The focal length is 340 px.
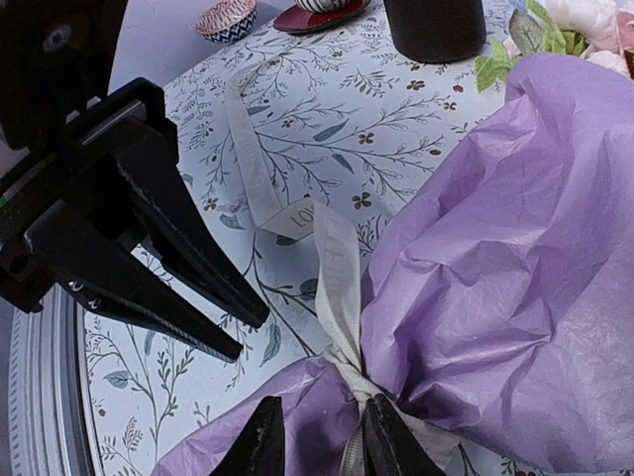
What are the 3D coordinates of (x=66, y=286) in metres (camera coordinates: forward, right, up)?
(0.098, -0.092, -0.018)

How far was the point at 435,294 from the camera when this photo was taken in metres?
0.097

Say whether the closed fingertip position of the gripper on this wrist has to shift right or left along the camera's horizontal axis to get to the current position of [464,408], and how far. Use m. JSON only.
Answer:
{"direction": "right", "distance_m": 0.041}

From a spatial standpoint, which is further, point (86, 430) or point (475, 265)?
point (86, 430)

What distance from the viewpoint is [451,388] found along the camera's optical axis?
8.8 centimetres

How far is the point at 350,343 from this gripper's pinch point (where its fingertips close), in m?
0.023

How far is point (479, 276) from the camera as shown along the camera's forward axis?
8.8cm

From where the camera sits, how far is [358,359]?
103 millimetres

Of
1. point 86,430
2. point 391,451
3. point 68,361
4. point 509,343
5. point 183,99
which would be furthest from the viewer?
point 183,99

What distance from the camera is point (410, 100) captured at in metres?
0.265

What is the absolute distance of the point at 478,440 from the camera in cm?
8.1

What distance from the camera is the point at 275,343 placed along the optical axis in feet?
0.621

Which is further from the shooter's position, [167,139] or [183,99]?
[183,99]

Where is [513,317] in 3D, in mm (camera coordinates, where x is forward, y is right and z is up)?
(84, 56, -24)

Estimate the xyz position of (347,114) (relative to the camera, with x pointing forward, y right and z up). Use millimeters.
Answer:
(282, 25, 106)

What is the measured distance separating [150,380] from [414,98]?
30.3 cm

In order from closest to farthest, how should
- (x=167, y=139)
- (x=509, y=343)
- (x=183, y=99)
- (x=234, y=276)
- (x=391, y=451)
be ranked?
1. (x=391, y=451)
2. (x=509, y=343)
3. (x=234, y=276)
4. (x=167, y=139)
5. (x=183, y=99)

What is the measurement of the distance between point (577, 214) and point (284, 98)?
31.3 cm

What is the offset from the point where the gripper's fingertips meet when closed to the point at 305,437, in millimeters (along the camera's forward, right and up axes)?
(-1, -5, -11)

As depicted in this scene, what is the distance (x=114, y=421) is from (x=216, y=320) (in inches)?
4.66

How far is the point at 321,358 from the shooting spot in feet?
0.371

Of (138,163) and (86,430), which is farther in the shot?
(86,430)

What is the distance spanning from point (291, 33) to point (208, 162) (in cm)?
27.2

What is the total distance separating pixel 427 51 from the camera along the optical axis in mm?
273

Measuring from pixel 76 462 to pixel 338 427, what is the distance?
25.4 cm

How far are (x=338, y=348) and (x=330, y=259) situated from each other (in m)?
0.035

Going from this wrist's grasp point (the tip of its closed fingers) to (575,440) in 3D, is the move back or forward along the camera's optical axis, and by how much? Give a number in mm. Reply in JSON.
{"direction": "back", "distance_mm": 30}
